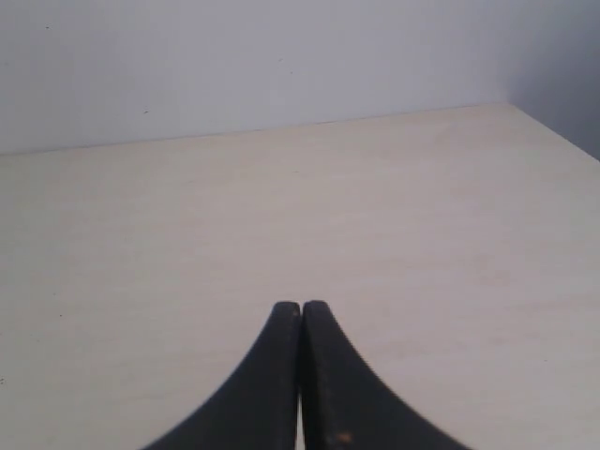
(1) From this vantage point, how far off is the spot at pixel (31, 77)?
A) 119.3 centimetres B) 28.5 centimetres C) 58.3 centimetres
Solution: C) 58.3 centimetres
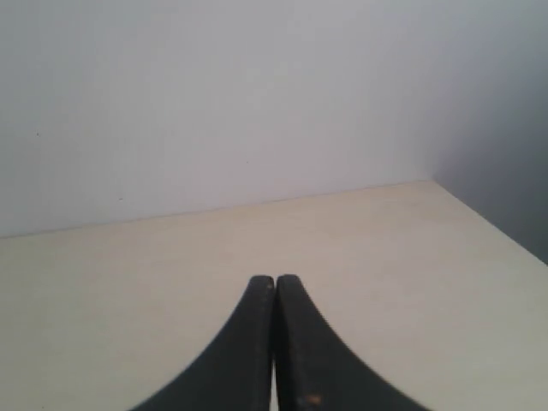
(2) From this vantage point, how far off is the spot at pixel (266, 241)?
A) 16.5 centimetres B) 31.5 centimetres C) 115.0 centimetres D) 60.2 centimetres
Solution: D) 60.2 centimetres
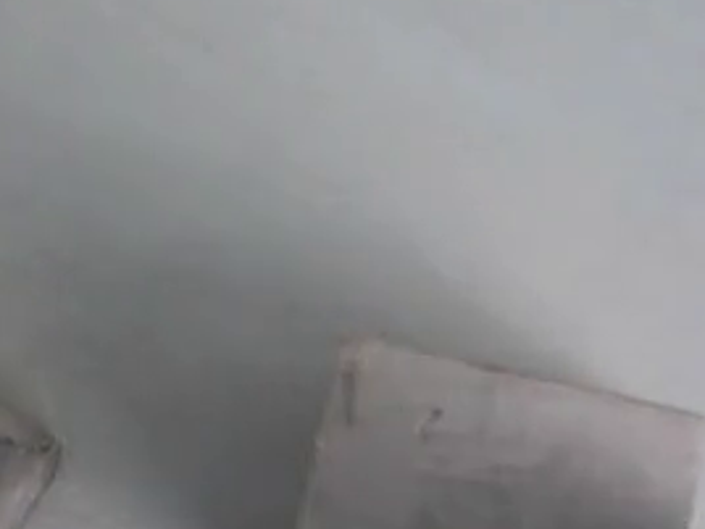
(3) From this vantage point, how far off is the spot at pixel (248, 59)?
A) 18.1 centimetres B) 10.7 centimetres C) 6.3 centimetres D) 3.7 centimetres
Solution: A) 18.1 centimetres
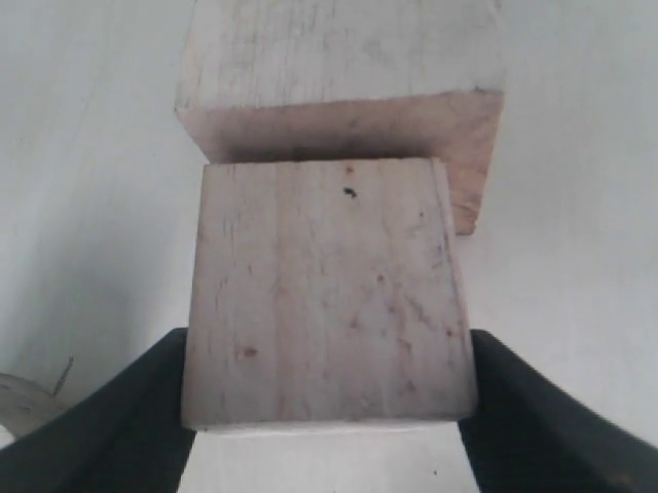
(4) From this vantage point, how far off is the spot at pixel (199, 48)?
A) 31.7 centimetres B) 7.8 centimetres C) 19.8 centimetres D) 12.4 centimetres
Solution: D) 12.4 centimetres
